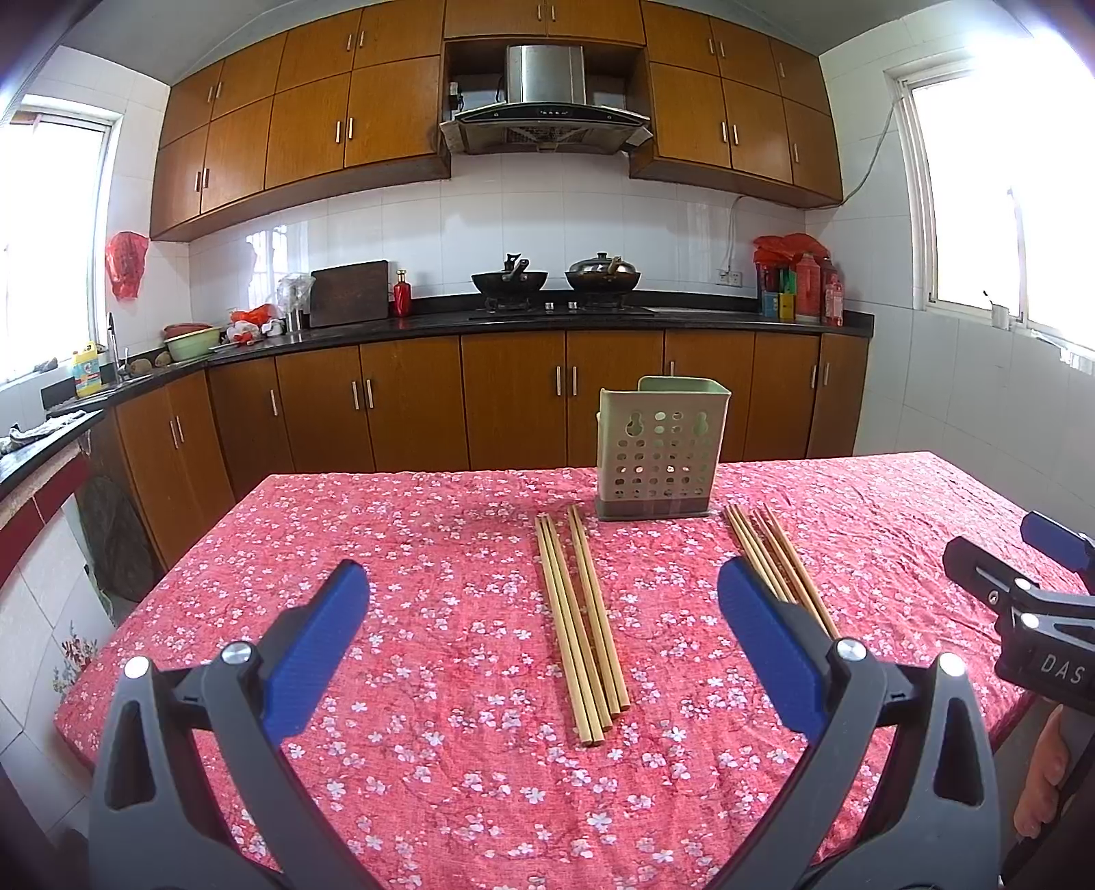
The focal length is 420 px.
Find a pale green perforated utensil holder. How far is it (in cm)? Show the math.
Pixel: (661, 456)
Endpoints: (662, 519), (664, 375)
Span in pixels = √((664 - 662)² + (519 - 375)²) = 144 px
Real span ≈ 15.9 cm
Distance from the camera = focal length × real span / span in pixels = 420 × 15.9 / 144 = 46.4 cm
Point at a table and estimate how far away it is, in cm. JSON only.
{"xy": [425, 788], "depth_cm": 16.9}
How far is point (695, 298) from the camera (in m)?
2.03
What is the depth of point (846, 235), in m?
1.61
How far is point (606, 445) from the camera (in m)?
0.42
